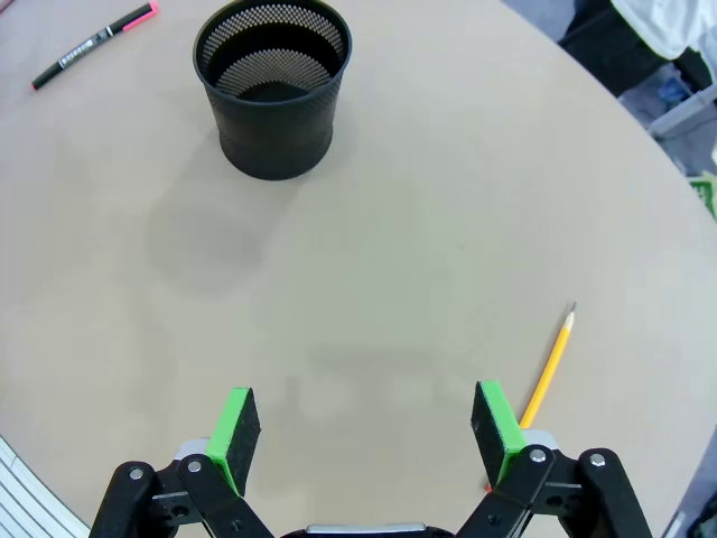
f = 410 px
- Which is closer to where the photo was taken from, the spot at <698, 157> or the yellow-orange pencil @ <552, 361>?
- The yellow-orange pencil @ <552, 361>
- Report the depth value at the spot at <251, 360>.
- 25.4 cm
- How far is the spot at <130, 284> from where the picture was taken?
- 24.8 cm
